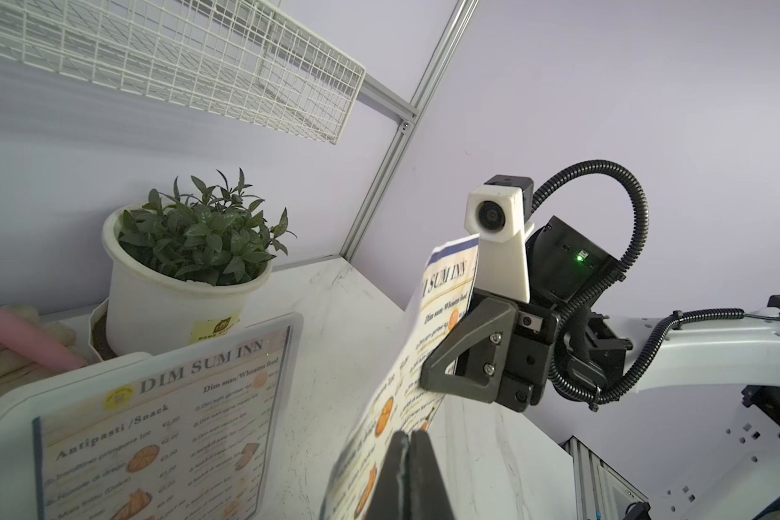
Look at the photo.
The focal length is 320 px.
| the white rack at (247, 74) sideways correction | Left by 8.0 inches. |
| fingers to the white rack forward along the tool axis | 15.0 inches. |
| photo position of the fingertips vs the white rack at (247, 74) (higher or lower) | Lower. |
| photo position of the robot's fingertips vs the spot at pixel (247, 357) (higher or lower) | Lower. |
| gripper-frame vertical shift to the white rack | Up by 4.4 inches. |
